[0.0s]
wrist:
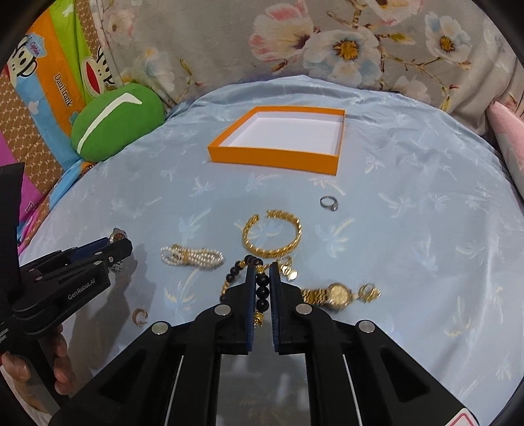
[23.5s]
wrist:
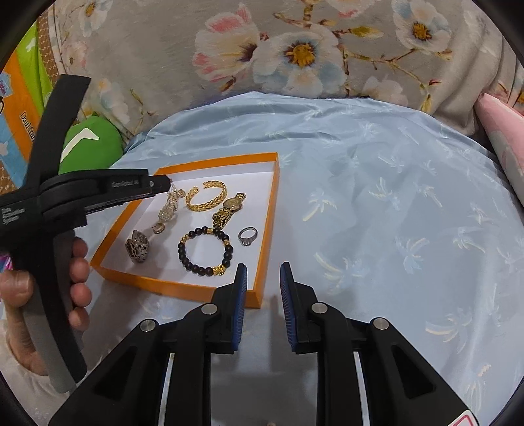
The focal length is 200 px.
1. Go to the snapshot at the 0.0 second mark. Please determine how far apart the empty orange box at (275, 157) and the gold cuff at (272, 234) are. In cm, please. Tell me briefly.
Around 12.6 cm.
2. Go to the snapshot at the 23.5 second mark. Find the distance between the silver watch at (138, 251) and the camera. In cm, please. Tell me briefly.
I'd say 20.4 cm.
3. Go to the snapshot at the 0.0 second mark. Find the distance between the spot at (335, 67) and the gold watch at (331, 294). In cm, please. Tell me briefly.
Best guess: 56.2 cm.
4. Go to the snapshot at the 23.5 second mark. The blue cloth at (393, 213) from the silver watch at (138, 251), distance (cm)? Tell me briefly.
29.7 cm or so.
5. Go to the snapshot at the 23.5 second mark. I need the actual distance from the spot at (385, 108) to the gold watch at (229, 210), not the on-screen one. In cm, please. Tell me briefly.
Roughly 43.4 cm in a straight line.
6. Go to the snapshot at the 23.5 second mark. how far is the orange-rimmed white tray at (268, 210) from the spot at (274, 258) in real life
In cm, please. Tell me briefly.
Somewhere around 4.7 cm.
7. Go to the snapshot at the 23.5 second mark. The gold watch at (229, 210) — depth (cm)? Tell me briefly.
23.6 cm or so.
